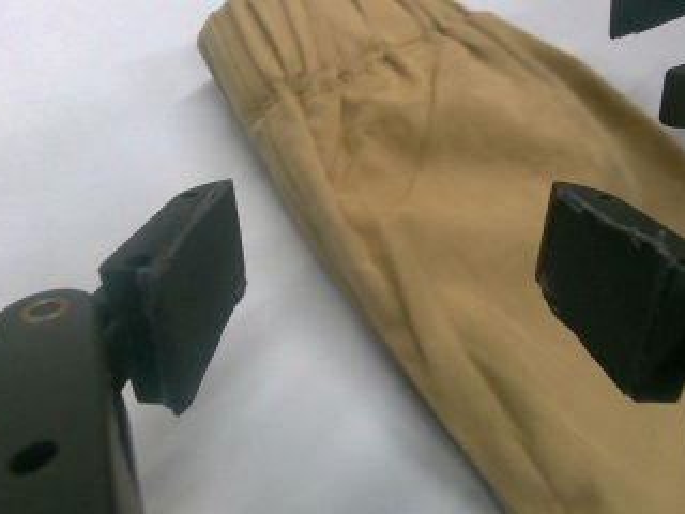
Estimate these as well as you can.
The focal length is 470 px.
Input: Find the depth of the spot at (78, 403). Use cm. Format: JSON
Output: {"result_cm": 5.7}
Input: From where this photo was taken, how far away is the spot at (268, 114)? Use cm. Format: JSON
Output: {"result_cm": 14.4}
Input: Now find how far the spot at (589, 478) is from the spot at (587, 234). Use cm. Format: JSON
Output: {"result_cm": 7.9}
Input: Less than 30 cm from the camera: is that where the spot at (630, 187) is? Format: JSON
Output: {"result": true}
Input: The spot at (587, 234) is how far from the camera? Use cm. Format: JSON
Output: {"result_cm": 9.0}
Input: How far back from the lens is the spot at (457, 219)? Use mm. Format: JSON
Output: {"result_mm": 147}
